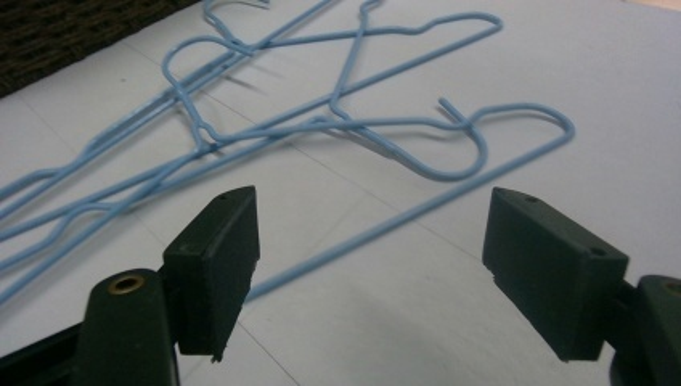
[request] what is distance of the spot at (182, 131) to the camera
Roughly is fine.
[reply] Maybe 24 centimetres.
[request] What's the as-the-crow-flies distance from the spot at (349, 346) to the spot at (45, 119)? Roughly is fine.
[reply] It comes to 27 centimetres.
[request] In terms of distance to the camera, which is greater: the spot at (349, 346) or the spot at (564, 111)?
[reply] The spot at (564, 111) is the farther one.
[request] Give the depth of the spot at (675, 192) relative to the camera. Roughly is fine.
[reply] Estimated at 18 centimetres.
